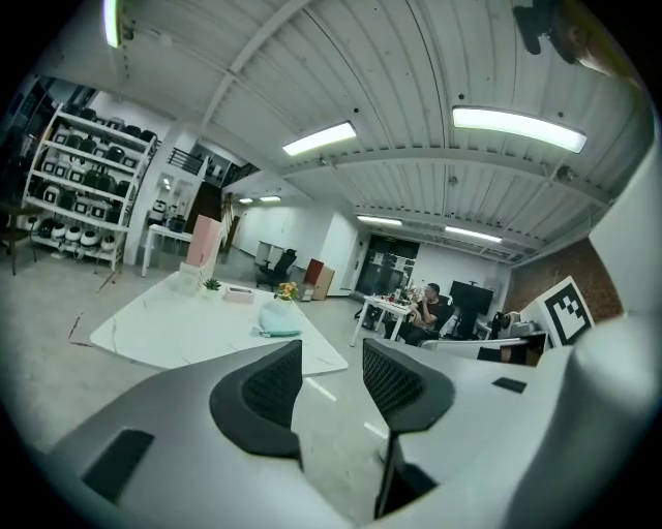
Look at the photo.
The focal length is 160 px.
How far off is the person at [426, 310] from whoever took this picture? 200.6 centimetres
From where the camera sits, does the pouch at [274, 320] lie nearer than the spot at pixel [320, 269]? yes
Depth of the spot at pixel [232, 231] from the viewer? 456.0 centimetres
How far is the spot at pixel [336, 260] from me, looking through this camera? 445.6 centimetres
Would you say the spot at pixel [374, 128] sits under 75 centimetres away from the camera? no
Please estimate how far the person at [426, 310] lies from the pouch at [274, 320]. 219.5 centimetres
